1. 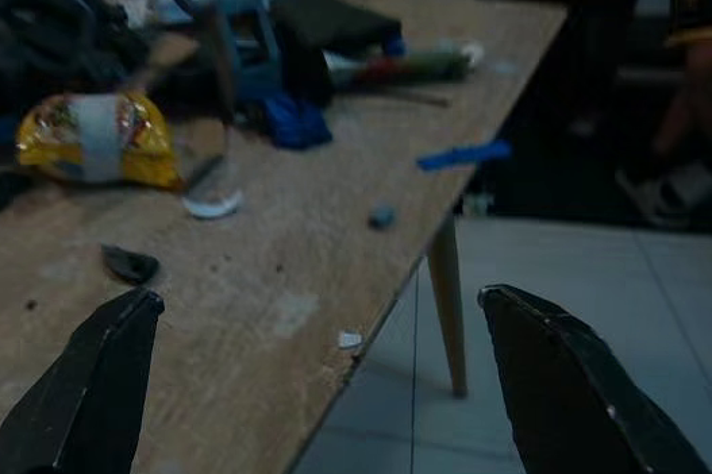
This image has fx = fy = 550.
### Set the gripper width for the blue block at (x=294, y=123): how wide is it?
Approx. 4.8 centimeters

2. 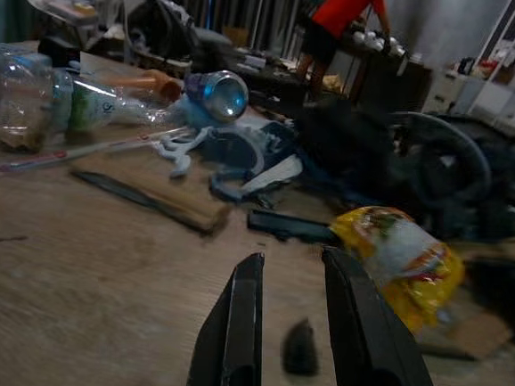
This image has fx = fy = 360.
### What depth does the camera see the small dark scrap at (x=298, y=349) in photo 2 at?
Approx. 21.0 centimeters

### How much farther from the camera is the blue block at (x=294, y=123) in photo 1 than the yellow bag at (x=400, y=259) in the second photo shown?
17.6 centimeters

